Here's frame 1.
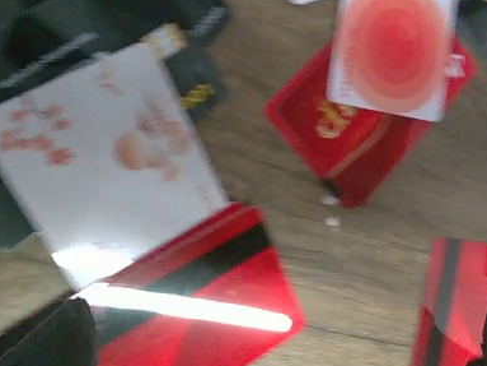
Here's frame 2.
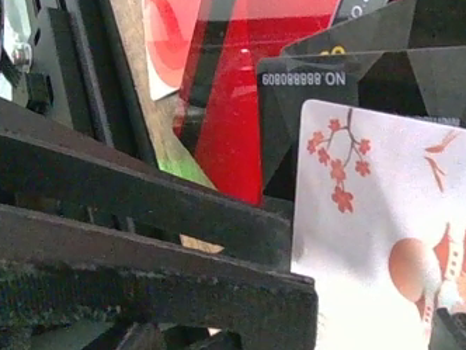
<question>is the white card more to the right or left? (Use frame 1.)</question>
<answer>Left</answer>
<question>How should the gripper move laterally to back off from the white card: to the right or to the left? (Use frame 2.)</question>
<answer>Left</answer>
